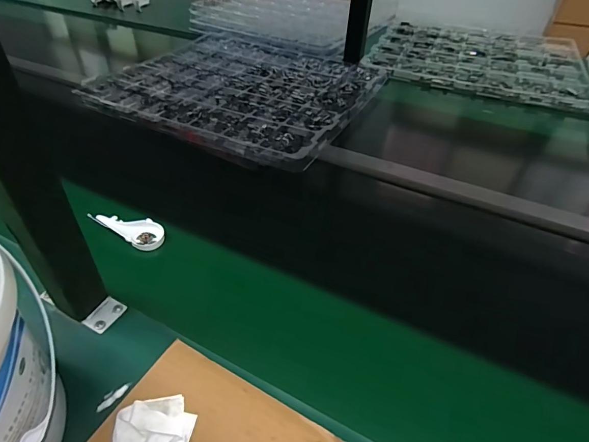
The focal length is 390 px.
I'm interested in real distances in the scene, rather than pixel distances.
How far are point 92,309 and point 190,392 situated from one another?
15.4 cm

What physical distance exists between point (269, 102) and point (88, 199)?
422 mm

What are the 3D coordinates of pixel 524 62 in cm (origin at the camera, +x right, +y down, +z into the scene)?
(60.1, -41.7, 107.1)

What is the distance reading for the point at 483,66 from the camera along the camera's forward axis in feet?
3.424

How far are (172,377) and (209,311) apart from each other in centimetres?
25.0

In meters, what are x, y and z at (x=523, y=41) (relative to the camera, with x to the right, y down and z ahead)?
(0.686, -0.543, 1.227)

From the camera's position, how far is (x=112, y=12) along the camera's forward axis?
4.764 feet

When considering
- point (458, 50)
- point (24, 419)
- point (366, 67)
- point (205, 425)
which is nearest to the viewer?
point (24, 419)

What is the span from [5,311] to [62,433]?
0.157 m

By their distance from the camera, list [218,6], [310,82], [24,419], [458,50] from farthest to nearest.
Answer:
[218,6], [458,50], [310,82], [24,419]

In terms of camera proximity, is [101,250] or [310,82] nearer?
[101,250]

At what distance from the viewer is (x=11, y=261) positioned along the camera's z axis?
26.8 centimetres

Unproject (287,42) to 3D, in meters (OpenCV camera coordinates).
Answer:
(-0.022, -0.518, 1.124)

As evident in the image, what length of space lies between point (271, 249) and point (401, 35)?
0.877m

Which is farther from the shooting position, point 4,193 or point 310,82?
point 310,82

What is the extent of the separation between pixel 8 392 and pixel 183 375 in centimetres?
15.4

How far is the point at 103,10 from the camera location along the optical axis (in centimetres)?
147.9

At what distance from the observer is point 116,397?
350 mm

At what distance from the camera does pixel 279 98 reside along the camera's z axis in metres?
0.820

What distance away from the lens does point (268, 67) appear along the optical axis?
38.05 inches

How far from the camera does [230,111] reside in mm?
751

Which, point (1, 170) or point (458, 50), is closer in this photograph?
point (1, 170)

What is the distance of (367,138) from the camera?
110.6 centimetres
